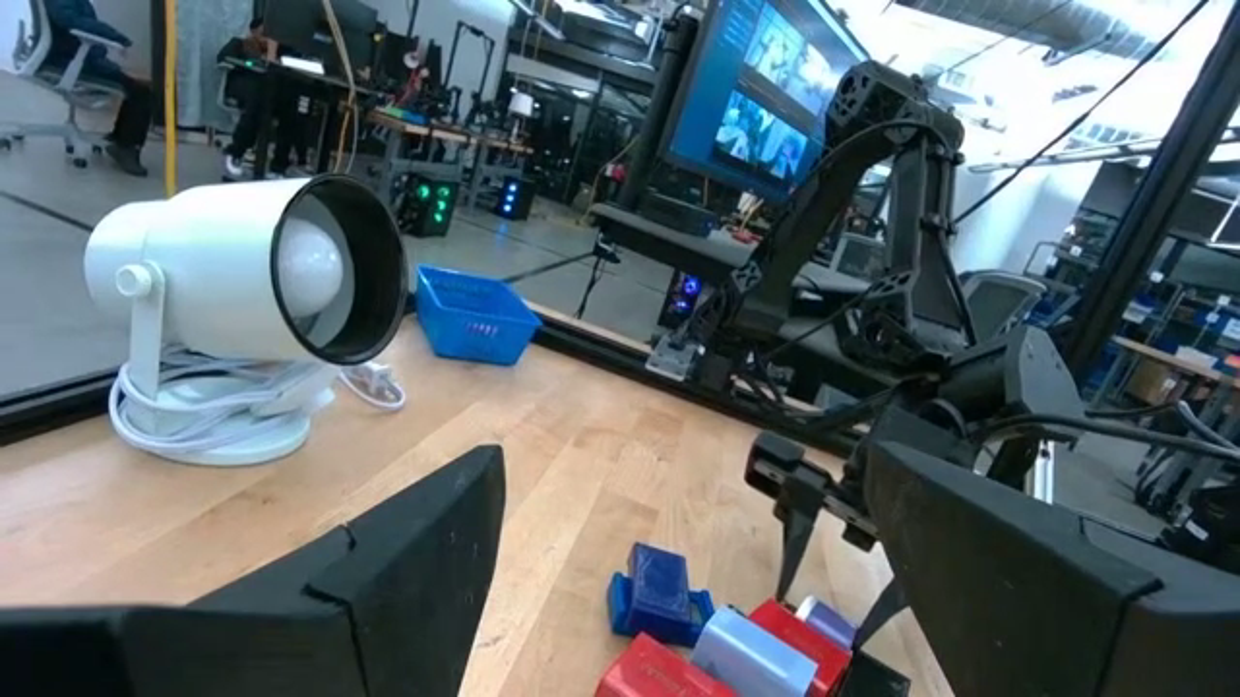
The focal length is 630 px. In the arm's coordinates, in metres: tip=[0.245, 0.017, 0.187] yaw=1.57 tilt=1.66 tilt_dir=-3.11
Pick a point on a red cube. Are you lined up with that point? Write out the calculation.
Red cube: pixel (644, 665)
Spot straight below the gripper: below the image
Gap right in the image ≈ 0.052 m
Gap up in the image ≈ 0.148 m
Image right, in the arm's axes = (cos(yaw), sin(yaw)) = (cos(1.57), sin(1.57)) = (0.001, 1.000)
Image up, in the arm's axes = (-sin(yaw), cos(yaw)) = (-1.000, 0.001)
Move = gap right × image right + gap up × image up = 0.052 × (0.001, 1.000) + 0.148 × (-1.000, 0.001) = (-0.148, 0.052) m
Goal = tip + move = (0.245, 0.017) + (-0.148, 0.052) = (0.097, 0.069) m
Length of the move = √((-0.148)² + 0.052²) = 0.157 m
Lined up (within 0.02 m)? 0.157 ≥ 0.02, so no
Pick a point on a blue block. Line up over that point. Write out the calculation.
Blue block: pixel (655, 608)
Spot straight below the gripper: below the image
Gap right in the image ≈ 0.058 m
Gap up in the image ≈ 0.189 m
Image right, in the arm's axes = (cos(yaw), sin(yaw)) = (cos(1.57), sin(1.57)) = (0.001, 1.000)
Image up, in the arm's axes = (-sin(yaw), cos(yaw)) = (-1.000, 0.001)
Move = gap right × image right + gap up × image up = 0.058 × (0.001, 1.000) + 0.189 × (-1.000, 0.001) = (-0.189, 0.058) m
Goal = tip + move = (0.245, 0.017) + (-0.189, 0.058) = (0.056, 0.075) m
Length of the move = √((-0.189)² + 0.058²) = 0.198 m
Lined up before the move (within 0.02 m)? 0.198 ≥ 0.02, so no
